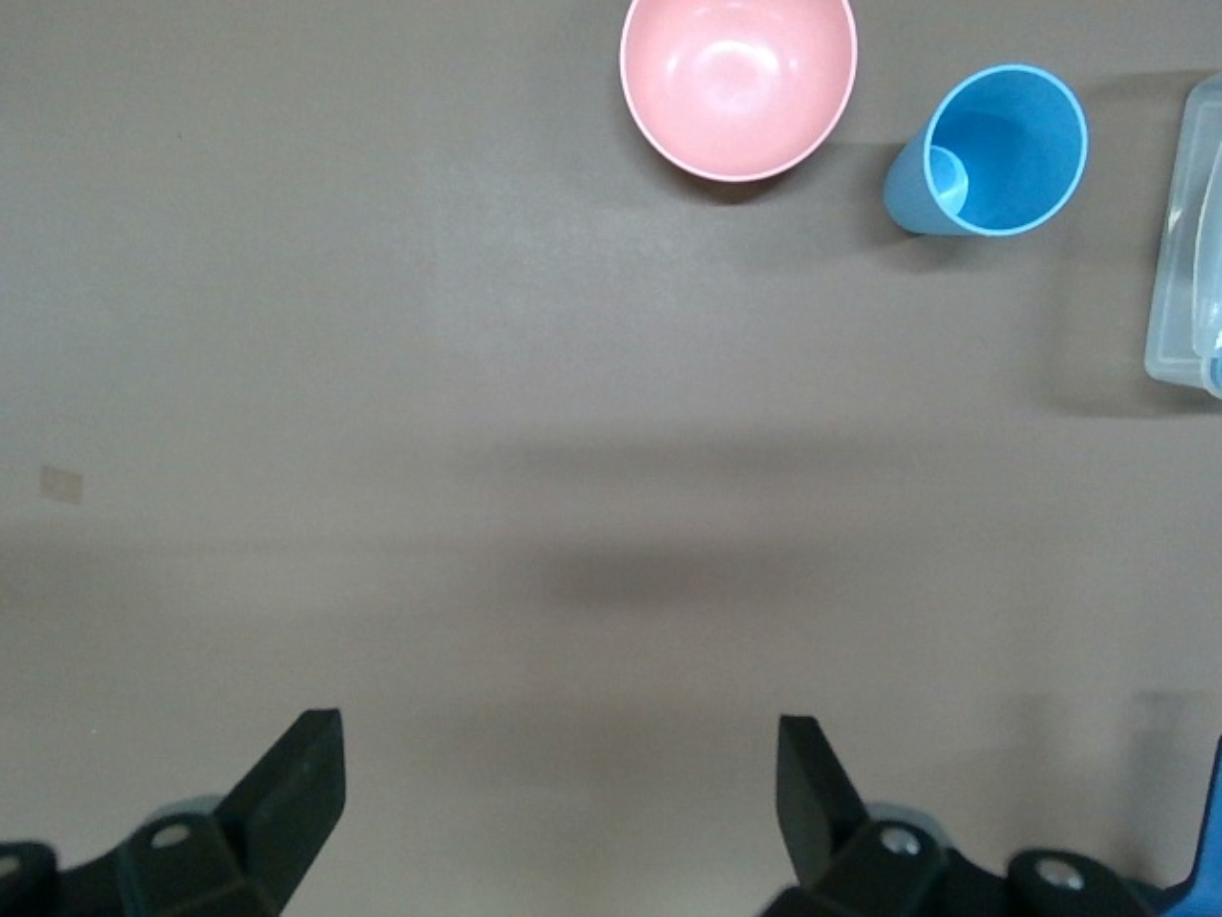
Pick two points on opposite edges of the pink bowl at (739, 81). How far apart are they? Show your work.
Actual size ~ 13.2 cm
Opposite edges: (623, 91), (850, 91)
Apparent size = 850 - 623 = 227 px
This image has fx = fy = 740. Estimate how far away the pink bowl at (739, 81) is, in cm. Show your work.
Distance from the camera = focal length * actual size / apparent size = 740 * 13.2 / 227 = 43.0 cm
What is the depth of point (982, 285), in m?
0.493
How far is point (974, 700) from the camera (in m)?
0.542
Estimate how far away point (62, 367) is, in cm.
51.5
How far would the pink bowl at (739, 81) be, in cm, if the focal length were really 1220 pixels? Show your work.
Distance from the camera = focal length * actual size / apparent size = 1220 * 13.2 / 227 = 70.9 cm
